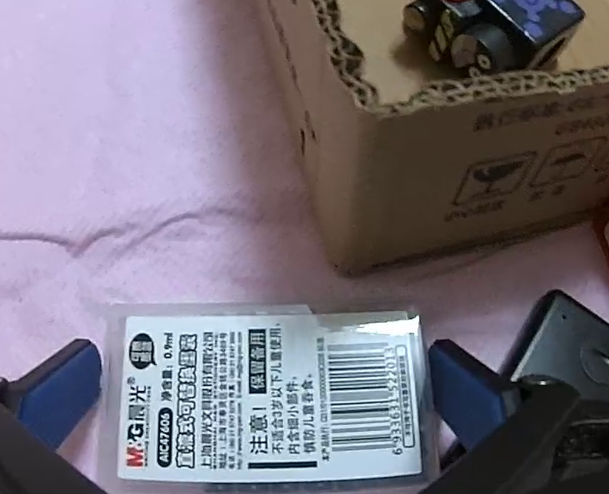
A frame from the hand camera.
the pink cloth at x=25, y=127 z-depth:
19.0 cm
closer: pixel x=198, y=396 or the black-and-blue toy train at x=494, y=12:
Pixel x=198, y=396
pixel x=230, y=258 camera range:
16.9 cm
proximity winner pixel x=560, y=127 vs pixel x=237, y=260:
Pixel x=560, y=127
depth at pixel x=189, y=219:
17.5 cm
